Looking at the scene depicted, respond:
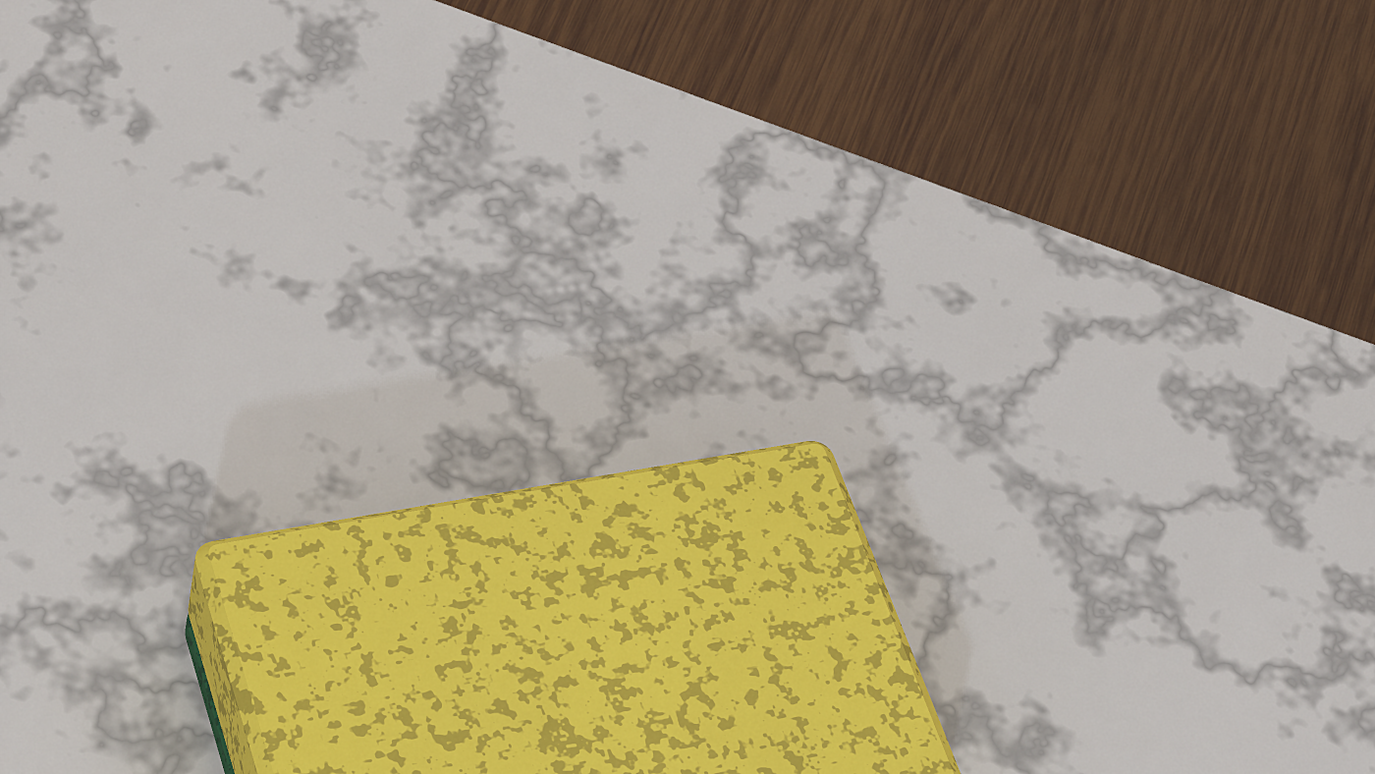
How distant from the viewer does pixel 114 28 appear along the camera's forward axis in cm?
75.9

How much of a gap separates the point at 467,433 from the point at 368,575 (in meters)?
0.058

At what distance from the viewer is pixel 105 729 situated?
2.205 ft

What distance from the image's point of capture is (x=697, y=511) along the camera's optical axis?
68.7cm

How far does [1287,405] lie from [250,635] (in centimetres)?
20.8

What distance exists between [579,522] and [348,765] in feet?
0.204

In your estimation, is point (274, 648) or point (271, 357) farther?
point (271, 357)

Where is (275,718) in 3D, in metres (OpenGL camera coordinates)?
(-0.065, -0.052, -0.649)

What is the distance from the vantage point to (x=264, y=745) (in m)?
0.646

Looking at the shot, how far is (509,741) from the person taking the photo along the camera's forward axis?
2.146 ft

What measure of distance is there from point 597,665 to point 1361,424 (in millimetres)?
169

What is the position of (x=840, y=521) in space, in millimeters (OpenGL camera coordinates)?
(26, -22, -690)

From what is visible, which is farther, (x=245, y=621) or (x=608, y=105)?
(x=608, y=105)

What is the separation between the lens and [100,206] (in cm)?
73.5

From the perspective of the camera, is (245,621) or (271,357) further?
(271,357)

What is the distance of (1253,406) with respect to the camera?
0.753m

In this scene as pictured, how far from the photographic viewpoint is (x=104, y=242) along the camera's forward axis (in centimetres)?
73.0

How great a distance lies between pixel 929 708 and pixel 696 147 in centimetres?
14.1

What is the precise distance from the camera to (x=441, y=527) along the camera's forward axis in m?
0.676

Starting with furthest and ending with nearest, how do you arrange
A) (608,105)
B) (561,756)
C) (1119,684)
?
(608,105), (1119,684), (561,756)

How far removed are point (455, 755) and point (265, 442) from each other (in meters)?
0.086

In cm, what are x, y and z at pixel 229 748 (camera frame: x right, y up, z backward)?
(-7.4, -5.8, -66.3)

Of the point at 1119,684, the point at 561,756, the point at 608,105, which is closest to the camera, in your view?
the point at 561,756
